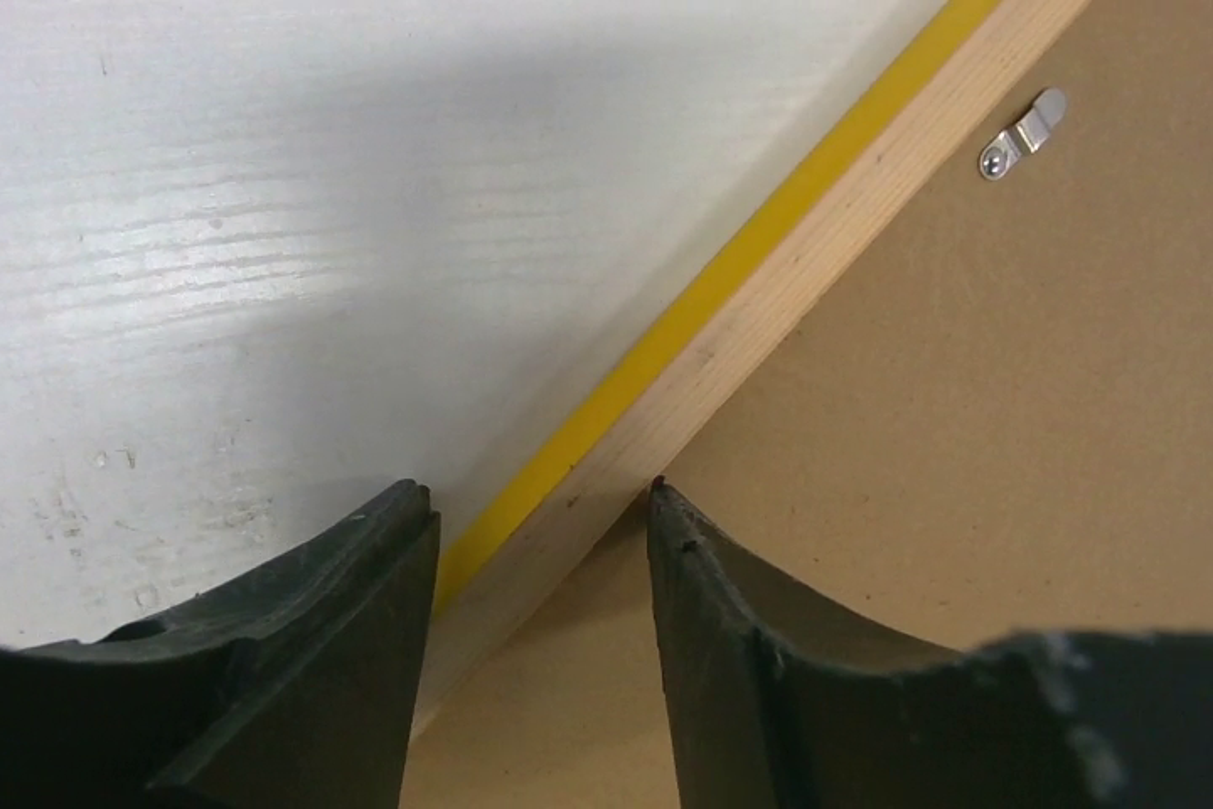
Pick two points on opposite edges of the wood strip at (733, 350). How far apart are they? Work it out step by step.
Real span ≈ 1.3 cm
Endpoints: (705, 325), (754, 370)
Span in pixels = √((754 − 705)² + (370 − 325)²) = 67 px
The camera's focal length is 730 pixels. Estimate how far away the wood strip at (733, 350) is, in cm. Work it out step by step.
Distance = focal length × real span ÷ span in pixels = 730 × 1.3 ÷ 67 = 14.2 cm
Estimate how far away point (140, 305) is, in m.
0.13
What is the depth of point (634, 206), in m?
0.14
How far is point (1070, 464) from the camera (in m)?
0.18
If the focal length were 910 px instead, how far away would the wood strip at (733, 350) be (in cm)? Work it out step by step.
Distance = focal length × real span ÷ span in pixels = 910 × 1.3 ÷ 67 = 17.7 cm
